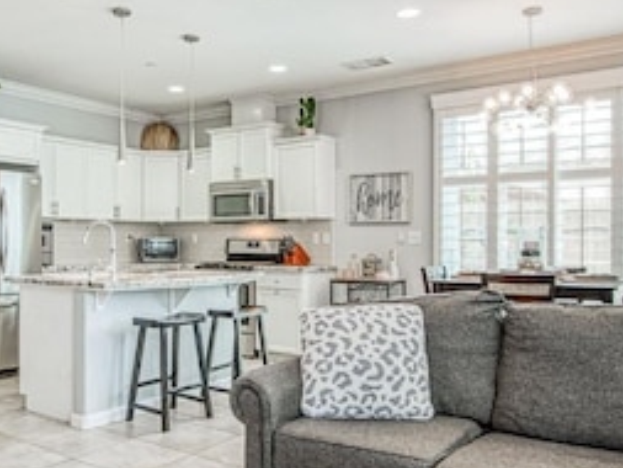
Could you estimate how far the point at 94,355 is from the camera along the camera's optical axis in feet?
13.7

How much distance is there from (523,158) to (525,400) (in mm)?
3855

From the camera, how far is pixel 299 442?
259cm

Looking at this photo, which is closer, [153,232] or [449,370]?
[449,370]

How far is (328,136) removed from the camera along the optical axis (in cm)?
714

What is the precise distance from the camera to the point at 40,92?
22.2 feet

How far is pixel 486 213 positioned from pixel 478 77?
4.01 feet

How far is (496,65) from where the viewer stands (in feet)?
20.7

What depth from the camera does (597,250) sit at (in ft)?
19.5

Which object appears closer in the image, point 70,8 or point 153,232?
point 70,8

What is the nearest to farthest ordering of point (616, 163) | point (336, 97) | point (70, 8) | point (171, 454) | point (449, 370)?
point (449, 370)
point (171, 454)
point (70, 8)
point (616, 163)
point (336, 97)

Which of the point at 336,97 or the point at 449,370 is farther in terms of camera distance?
the point at 336,97

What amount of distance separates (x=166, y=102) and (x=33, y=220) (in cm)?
252

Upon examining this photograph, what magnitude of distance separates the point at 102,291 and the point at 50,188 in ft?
9.70

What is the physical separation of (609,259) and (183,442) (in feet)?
12.4

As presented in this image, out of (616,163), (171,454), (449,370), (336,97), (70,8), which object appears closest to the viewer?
(449,370)

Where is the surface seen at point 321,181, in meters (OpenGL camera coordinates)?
(0.05, 0.54, -7.07)

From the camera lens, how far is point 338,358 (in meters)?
2.80

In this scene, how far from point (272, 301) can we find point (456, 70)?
2838 millimetres

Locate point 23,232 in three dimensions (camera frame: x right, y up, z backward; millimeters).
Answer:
(-2513, 10, -5634)

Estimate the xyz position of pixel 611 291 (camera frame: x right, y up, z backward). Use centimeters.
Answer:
(185, -37, -466)

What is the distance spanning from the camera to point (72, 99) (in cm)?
715

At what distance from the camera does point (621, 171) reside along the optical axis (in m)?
5.87
